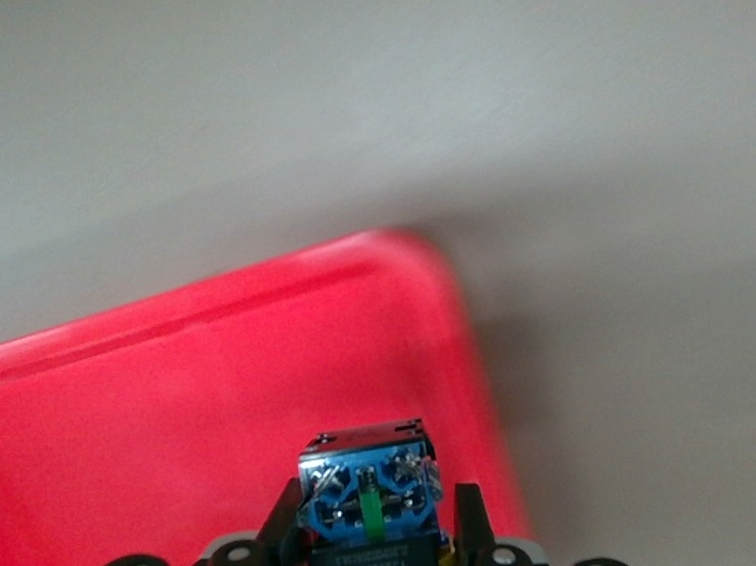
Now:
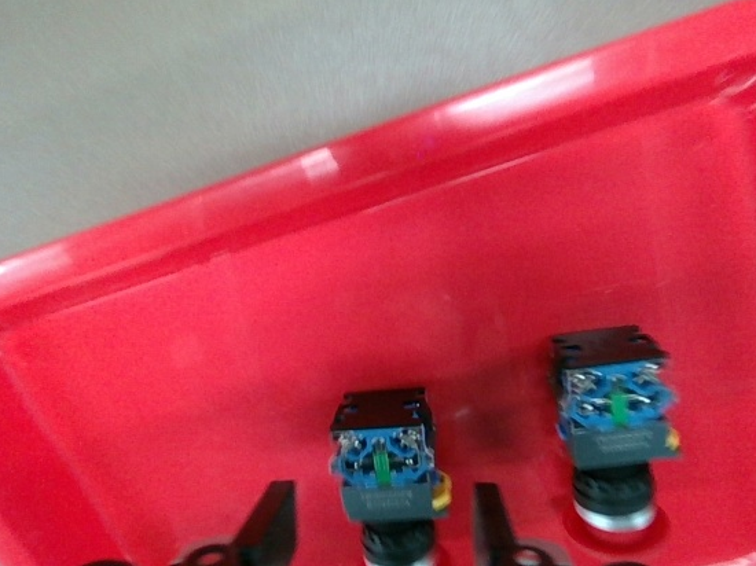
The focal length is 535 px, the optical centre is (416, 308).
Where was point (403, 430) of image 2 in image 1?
moved
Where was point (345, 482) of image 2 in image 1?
moved
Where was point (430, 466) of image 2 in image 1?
moved
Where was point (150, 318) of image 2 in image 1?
[26, 408]
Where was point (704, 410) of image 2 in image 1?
hidden
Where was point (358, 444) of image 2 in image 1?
moved
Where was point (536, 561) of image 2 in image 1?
on the gripper
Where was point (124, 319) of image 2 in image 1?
[9, 408]
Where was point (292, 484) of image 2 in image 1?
on the gripper
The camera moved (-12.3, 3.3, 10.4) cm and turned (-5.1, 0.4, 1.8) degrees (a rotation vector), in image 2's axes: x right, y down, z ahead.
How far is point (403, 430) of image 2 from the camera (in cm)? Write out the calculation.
Match in image 1: it moved, so can't triangulate
Depth ≈ 17.4 cm
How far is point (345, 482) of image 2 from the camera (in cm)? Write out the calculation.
Match in image 1: it moved, so can't triangulate
Depth ≈ 18.3 cm
